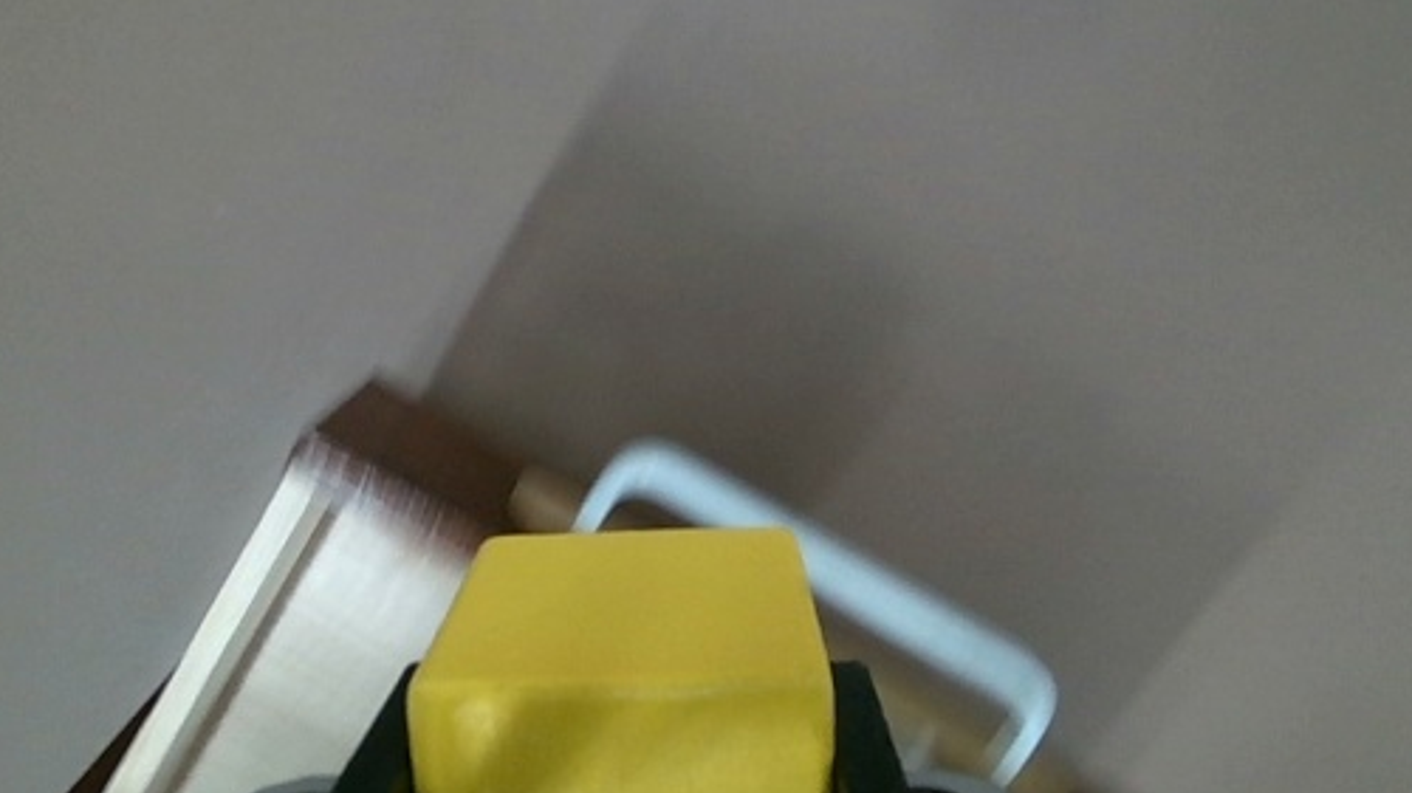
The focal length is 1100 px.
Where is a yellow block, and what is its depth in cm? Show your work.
Position in the image: (619, 698)
Opposite edges: (413, 759), (831, 759)
Size in the image = 831 - 413 = 418 px
Actual size ≈ 4.8 cm
Distance from the camera = focal length · actual size / size in the image = 1100 · 4.8 / 418 = 12.6 cm
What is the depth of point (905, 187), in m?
0.447
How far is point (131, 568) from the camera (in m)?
0.491
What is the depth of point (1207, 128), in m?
0.439
